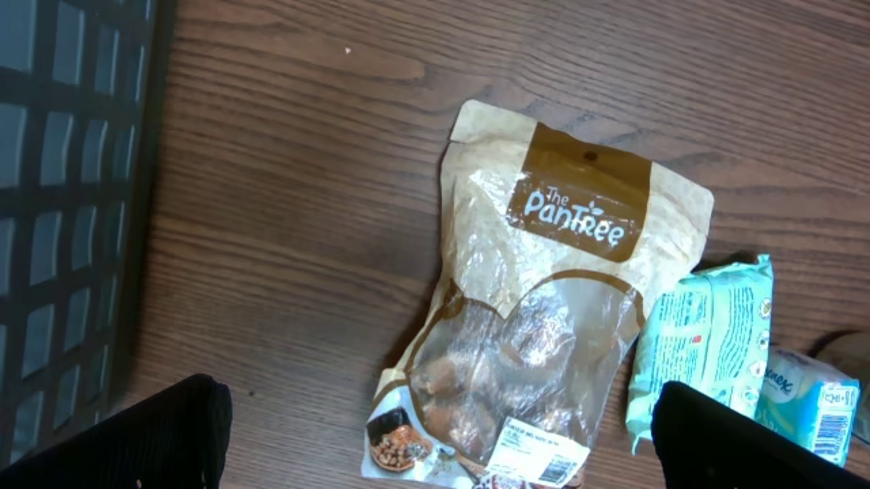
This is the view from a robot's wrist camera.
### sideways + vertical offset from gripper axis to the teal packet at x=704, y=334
6.1 inches right; 3.4 inches down

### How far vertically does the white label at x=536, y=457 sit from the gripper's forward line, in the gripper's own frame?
5.7 inches down

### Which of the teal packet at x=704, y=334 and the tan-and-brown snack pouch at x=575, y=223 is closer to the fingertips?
the tan-and-brown snack pouch

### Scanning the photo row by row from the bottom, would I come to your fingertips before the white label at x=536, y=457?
no

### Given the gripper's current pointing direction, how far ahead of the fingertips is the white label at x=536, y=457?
3.9 inches

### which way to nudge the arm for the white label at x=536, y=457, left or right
right

